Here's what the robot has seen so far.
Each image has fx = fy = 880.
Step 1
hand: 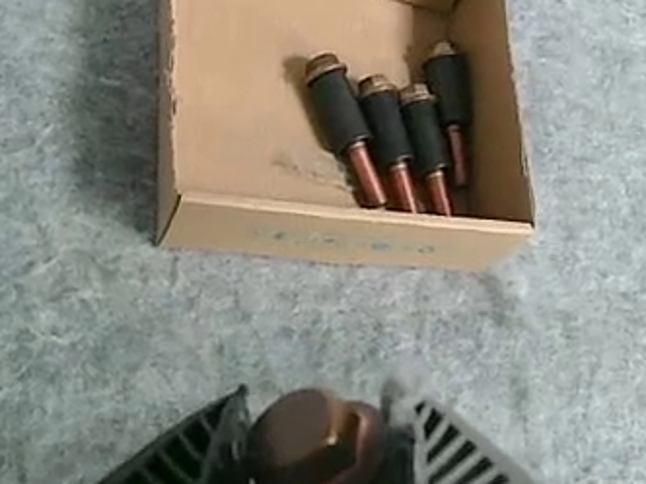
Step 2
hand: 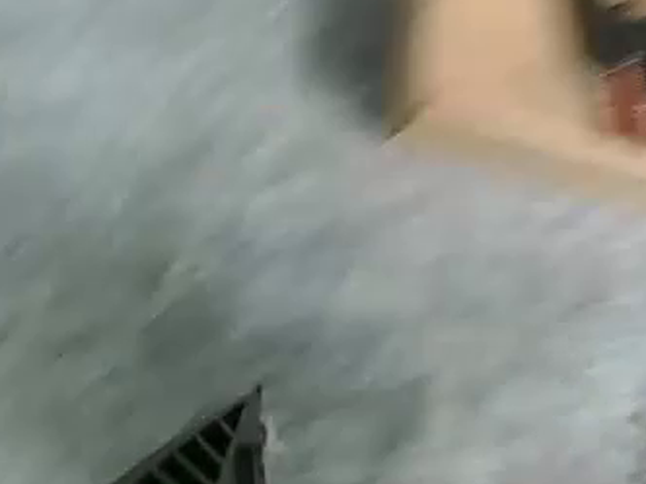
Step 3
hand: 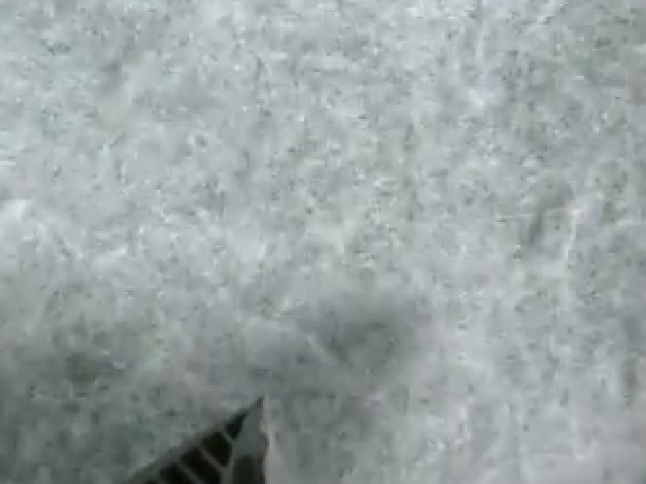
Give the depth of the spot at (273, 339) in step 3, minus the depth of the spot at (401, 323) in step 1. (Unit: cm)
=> -22.8
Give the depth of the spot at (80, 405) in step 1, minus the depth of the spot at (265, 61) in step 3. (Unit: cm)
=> 14.6
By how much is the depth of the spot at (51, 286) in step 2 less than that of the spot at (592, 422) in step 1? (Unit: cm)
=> 9.6
